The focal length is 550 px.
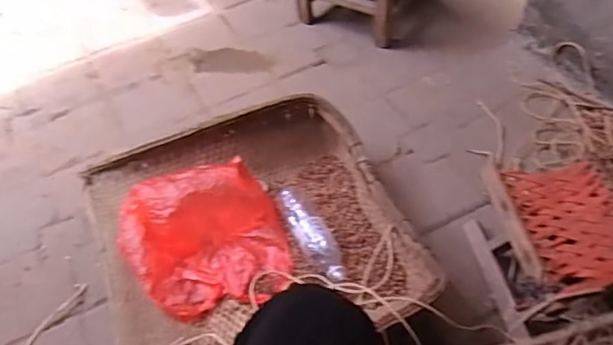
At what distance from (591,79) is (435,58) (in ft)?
1.277

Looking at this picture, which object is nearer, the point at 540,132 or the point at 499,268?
the point at 499,268

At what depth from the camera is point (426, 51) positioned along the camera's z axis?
4.849ft

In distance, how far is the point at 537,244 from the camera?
844 millimetres

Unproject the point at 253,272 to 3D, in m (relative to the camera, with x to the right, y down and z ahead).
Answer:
(-0.100, 0.189, 1.032)

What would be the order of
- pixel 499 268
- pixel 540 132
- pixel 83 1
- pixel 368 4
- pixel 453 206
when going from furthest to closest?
pixel 83 1
pixel 368 4
pixel 540 132
pixel 453 206
pixel 499 268

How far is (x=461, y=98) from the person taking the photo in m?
1.344

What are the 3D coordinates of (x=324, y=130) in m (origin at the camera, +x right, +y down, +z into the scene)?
(0.041, -0.093, 1.218)

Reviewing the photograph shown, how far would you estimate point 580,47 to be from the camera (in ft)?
4.392

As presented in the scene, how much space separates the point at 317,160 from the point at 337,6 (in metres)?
0.640

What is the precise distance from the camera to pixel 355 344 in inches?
17.97

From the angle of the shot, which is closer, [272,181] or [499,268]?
[499,268]

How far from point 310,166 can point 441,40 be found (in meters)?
0.652

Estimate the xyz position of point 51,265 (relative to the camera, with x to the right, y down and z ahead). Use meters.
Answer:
(-0.528, 0.193, 1.153)

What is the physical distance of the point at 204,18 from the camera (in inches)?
67.84

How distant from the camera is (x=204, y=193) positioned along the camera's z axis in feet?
3.447

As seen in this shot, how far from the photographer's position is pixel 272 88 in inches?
56.01

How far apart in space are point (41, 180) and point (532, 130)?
1185 millimetres

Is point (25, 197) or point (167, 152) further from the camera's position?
point (25, 197)

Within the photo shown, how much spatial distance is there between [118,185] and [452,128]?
773 mm

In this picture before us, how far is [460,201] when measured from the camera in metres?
1.154

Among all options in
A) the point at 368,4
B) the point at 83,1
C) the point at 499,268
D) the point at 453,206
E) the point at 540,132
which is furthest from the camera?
the point at 83,1

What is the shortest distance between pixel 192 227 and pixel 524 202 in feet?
1.995
